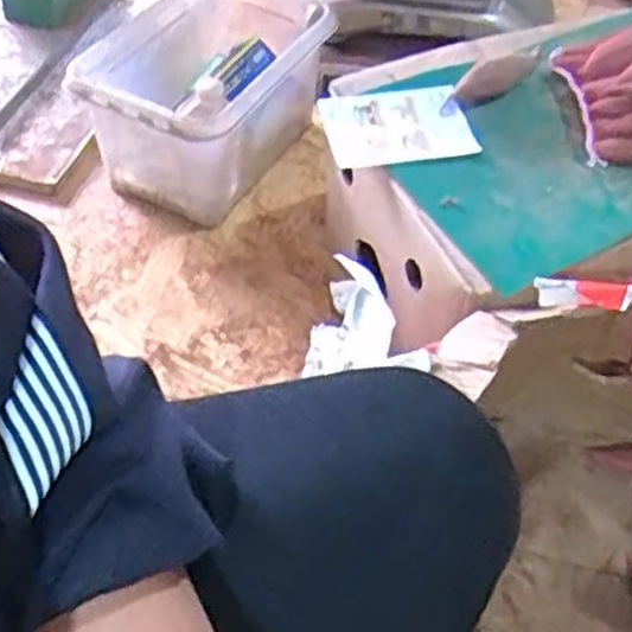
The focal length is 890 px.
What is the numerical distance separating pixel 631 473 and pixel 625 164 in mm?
283

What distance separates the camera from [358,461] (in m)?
0.388

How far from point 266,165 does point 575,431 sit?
463 mm

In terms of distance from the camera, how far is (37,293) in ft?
1.061

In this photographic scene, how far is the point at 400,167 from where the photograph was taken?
80.8 centimetres

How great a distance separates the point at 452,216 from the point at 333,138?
0.141 meters

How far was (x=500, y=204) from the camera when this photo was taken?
2.493 feet

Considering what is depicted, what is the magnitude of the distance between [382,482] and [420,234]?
0.412 m

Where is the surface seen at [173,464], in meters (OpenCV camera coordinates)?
(-0.053, 0.055, 0.337)

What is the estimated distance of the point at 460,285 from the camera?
742mm

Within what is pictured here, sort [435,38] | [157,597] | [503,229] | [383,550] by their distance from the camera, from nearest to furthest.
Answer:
[157,597]
[383,550]
[503,229]
[435,38]

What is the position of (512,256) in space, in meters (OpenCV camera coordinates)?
(0.163, -0.049, 0.728)

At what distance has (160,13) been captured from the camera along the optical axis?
105.9 cm

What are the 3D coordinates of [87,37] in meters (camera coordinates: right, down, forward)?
(-0.289, -0.352, 1.120)

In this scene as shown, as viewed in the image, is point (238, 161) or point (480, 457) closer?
point (480, 457)

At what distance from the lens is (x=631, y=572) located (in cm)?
78.4

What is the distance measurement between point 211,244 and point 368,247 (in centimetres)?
20.1

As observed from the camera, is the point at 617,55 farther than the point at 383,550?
Yes

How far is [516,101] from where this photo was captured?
0.842 m

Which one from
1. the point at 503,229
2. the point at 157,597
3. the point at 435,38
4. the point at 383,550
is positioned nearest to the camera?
the point at 157,597

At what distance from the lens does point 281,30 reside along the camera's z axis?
3.493 feet

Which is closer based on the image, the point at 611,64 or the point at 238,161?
the point at 611,64

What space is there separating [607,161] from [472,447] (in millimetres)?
481
